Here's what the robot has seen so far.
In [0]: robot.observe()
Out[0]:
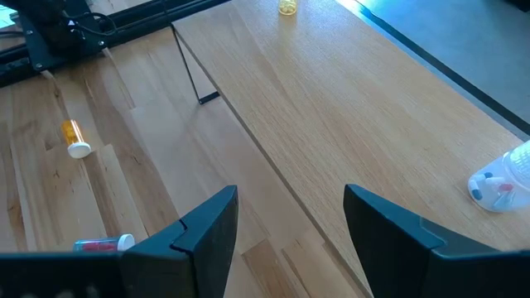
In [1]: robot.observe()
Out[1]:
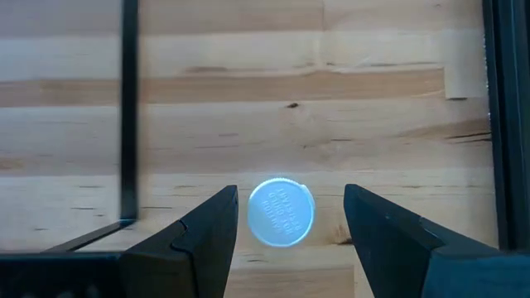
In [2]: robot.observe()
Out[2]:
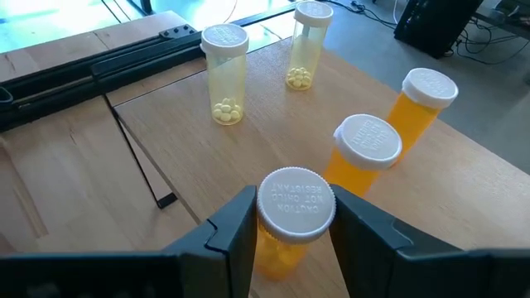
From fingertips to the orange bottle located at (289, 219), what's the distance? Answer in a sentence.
Measured from the fingertips, the orange bottle located at (289, 219) is 2.5 cm away.

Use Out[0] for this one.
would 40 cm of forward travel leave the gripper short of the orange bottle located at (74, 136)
Nope

